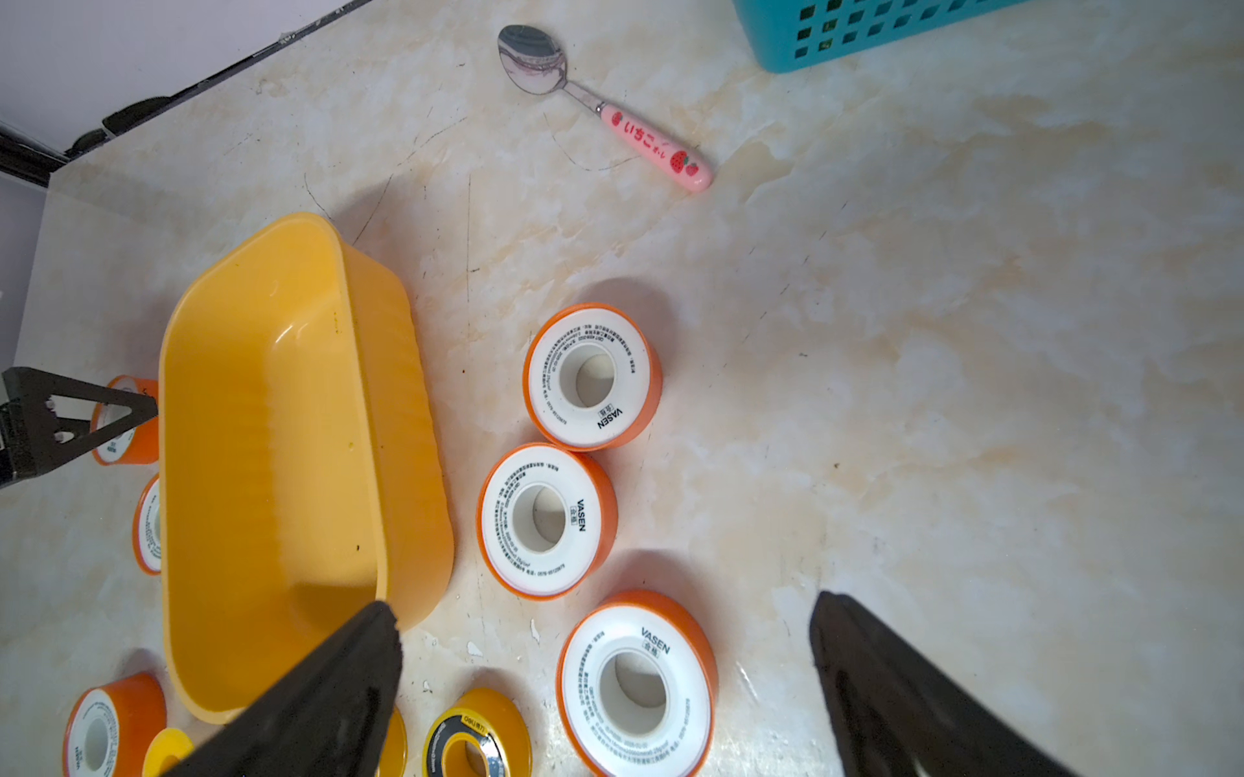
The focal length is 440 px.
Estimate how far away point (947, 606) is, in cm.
17.8
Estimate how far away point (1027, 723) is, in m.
0.165
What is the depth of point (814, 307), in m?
0.213
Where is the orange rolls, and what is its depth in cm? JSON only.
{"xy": [635, 687], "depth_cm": 21.1}
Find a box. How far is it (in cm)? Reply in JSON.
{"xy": [269, 438], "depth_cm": 32.7}
